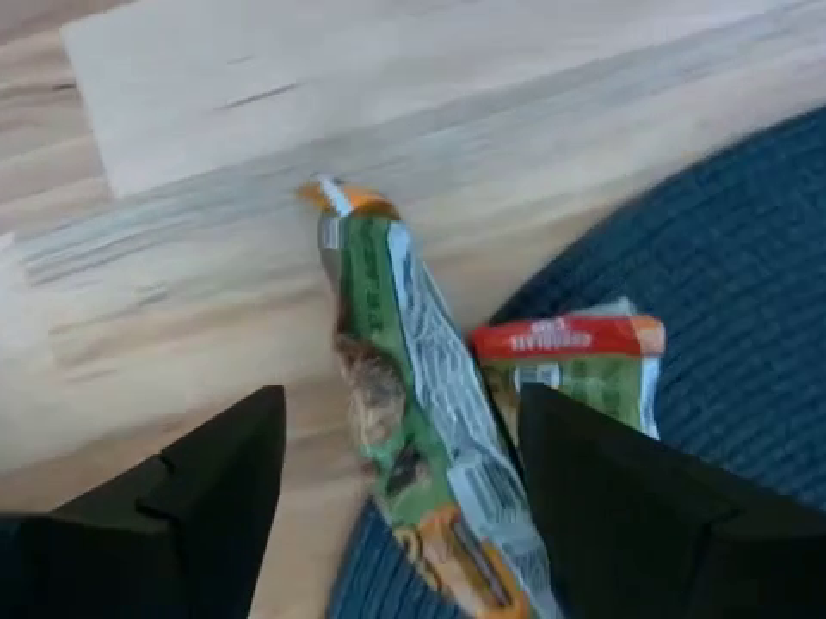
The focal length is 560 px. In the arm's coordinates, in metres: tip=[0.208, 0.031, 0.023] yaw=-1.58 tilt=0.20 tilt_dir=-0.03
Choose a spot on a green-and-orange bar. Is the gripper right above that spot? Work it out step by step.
Green-and-orange bar: pixel (406, 399)
Going straight down, the gripper lands at: (400, 388)
Error right in the image: about 0.001 m
Error up in the image: about -0.002 m
Image right, in the arm's axes = (cos(yaw), sin(yaw)) = (cos(-1.58), sin(-1.58)) = (-0.009, -1.000)
Image up, in the arm's axes = (-sin(yaw), cos(yaw)) = (1.000, -0.009)
Move = error right * image right + error up * image up = 0.001 * (-0.009, -1.000) + (-0.002) * (1.000, -0.009) = (-0.002, -0.001) m
Target = tip + move = (0.208, 0.031) + (-0.002, -0.001) = (0.206, 0.030) m
Length of the move = sqrt((-0.002)^2 + (-0.001)^2) = 0.002 m
Lined up (within 0.02 m)? 0.002 < 0.02, so yes
